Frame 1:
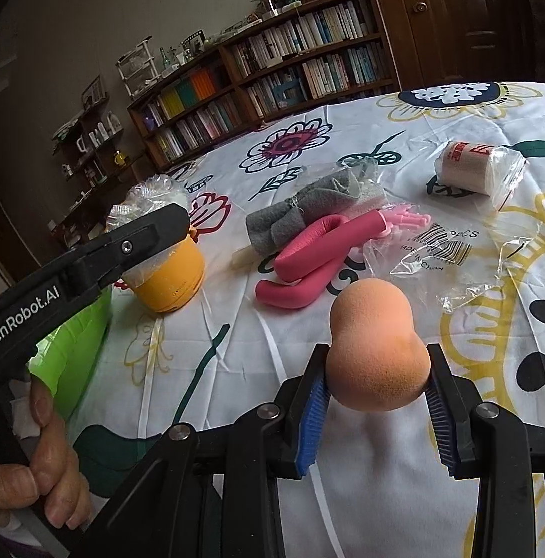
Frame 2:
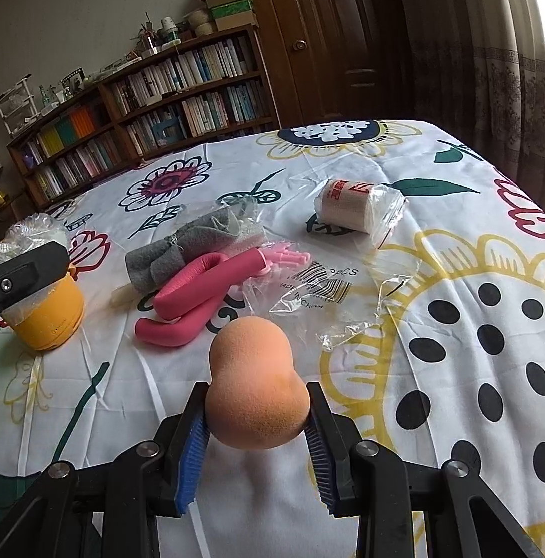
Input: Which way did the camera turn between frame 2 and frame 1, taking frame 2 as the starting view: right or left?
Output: Left.
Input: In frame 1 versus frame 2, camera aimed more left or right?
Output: Left.
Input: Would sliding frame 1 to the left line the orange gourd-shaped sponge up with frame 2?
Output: Yes.
